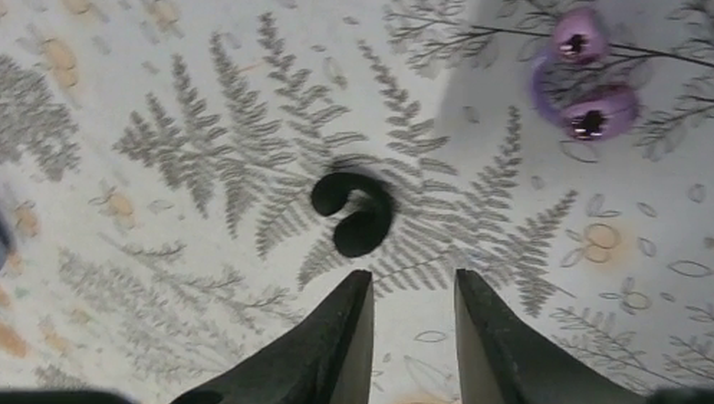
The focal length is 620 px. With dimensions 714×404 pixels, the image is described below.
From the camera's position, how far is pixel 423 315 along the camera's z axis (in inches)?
8.35

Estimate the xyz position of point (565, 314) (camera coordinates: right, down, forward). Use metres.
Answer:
(0.064, 0.034, 0.185)

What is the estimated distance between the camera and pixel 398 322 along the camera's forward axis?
0.219m

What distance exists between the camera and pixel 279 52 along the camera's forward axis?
0.176 metres

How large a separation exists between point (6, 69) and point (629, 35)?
8.18 inches

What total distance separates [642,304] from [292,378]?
127 millimetres

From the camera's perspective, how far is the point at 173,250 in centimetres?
25.0

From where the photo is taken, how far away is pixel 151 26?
191mm

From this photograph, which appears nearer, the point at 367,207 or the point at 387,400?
the point at 367,207

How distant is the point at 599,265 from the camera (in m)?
0.170

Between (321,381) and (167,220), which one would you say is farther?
(167,220)

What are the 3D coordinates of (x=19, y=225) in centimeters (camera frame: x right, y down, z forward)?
(-14.7, 1.0, 28.6)

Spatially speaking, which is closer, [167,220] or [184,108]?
[184,108]

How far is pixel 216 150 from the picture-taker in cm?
20.9

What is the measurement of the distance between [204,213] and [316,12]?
9.5 cm

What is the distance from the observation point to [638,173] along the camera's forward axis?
0.150 meters

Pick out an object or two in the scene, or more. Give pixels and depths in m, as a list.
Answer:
- apparent black earbud [375,216]: 0.187 m

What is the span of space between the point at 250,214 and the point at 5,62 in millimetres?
101
